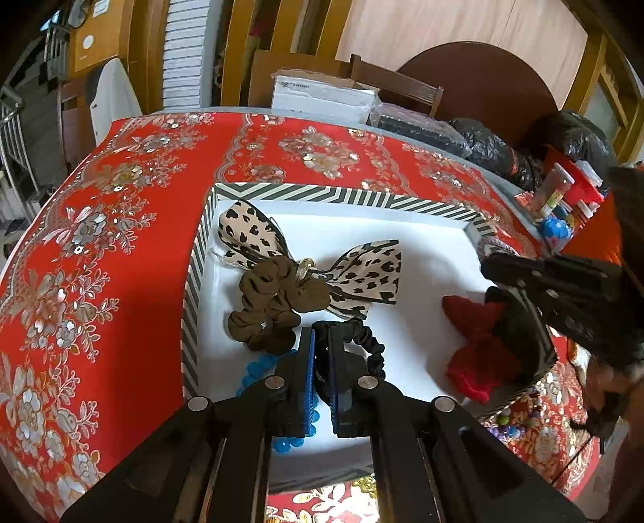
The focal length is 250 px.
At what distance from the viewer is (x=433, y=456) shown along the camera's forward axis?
0.049 m

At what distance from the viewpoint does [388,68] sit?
79.1 centimetres

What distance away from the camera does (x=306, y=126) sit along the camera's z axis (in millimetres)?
410

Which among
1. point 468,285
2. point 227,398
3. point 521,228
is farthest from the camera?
point 521,228

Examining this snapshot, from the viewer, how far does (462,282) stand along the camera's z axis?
0.242m

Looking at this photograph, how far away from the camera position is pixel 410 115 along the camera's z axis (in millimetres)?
626

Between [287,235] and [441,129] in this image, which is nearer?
[287,235]

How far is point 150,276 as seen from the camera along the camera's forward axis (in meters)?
0.169

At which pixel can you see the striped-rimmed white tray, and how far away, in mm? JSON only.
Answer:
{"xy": [201, 257], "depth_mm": 160}

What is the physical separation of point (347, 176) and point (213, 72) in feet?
3.359

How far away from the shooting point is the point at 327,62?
66.5cm

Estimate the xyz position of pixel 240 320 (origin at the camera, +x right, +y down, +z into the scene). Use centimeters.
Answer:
(-5.0, 3.1, 14.5)

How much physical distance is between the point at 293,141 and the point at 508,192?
0.616 meters

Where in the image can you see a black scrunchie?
(368, 342)

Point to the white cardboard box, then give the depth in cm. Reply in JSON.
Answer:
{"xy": [322, 94], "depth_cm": 50.1}

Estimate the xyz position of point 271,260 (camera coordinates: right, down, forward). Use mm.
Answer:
(-34, -7, 165)

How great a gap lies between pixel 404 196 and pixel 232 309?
20.5 cm

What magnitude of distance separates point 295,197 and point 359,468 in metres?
0.223

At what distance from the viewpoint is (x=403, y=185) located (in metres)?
0.350

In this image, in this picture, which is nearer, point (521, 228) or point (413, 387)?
point (413, 387)
